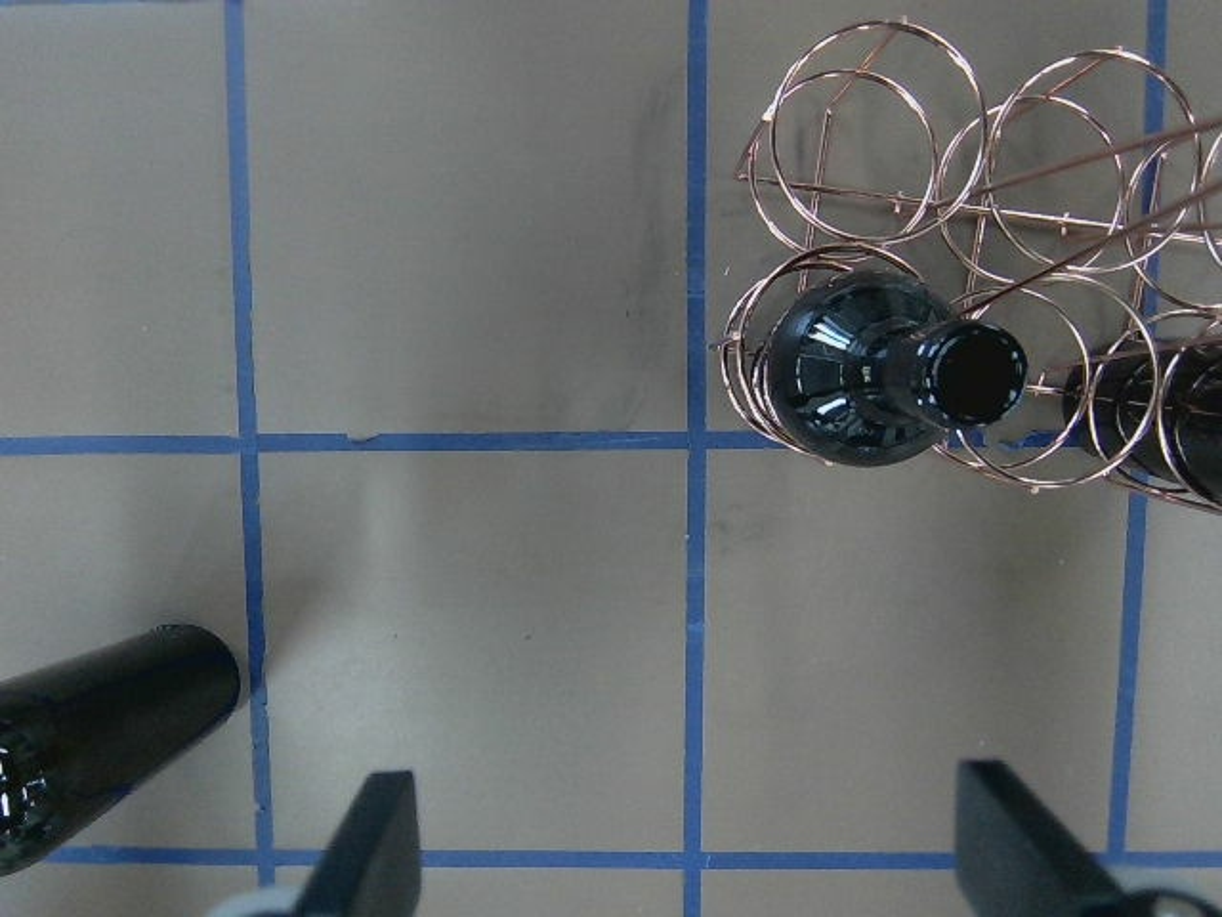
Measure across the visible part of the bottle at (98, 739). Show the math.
Actual size: about 6.5 cm
Endpoints: (46, 666), (133, 787)
Apparent size = sqrt((133 - 46)^2 + (787 - 666)^2) = 149 px
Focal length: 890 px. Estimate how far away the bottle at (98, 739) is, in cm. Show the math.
Depth = focal length * actual size / apparent size = 890 * 6.5 / 149 = 38.8 cm
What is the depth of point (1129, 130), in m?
0.462
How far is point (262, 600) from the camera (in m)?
0.495
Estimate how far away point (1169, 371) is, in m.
0.362
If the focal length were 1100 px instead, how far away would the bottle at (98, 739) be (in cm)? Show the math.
Depth = focal length * actual size / apparent size = 1100 * 6.5 / 149 = 48.0 cm
